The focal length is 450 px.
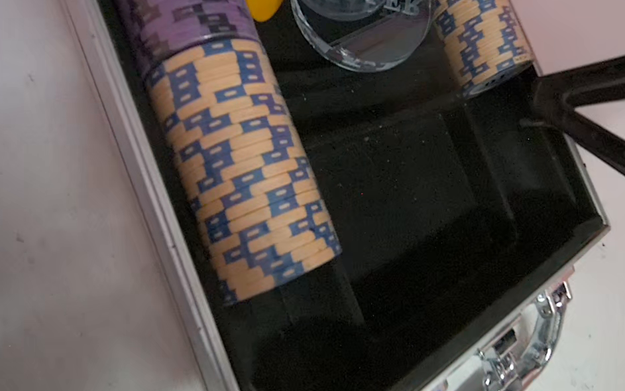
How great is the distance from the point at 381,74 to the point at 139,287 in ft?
0.413

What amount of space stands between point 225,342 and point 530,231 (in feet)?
0.529

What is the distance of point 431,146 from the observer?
0.215 meters

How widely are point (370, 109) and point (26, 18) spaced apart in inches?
5.02

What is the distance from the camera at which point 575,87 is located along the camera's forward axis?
198mm

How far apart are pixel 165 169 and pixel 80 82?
0.170ft

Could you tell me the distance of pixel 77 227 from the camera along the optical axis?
0.465 ft

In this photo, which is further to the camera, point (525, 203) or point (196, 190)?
point (525, 203)

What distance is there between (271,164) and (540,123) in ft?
0.506

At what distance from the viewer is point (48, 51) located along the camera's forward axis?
0.149 m

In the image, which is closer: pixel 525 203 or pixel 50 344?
pixel 50 344

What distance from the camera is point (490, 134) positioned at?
8.62 inches

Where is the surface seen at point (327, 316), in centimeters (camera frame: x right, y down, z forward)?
(0.6, 4.0, 16.1)

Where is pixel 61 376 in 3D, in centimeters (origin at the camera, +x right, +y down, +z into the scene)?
(-7.0, 4.7, 13.1)

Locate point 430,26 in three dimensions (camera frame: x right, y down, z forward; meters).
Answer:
(0.056, -0.074, 0.202)

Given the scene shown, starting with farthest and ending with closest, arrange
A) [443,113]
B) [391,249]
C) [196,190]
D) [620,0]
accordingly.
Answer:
[620,0], [443,113], [391,249], [196,190]

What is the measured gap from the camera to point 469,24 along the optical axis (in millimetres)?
196

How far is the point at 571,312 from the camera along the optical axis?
24.1 centimetres

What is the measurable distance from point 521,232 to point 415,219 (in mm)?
58

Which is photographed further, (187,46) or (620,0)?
(620,0)

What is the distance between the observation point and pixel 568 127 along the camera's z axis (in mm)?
202

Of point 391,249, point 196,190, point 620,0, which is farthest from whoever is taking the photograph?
point 620,0

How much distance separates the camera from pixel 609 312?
25.7cm
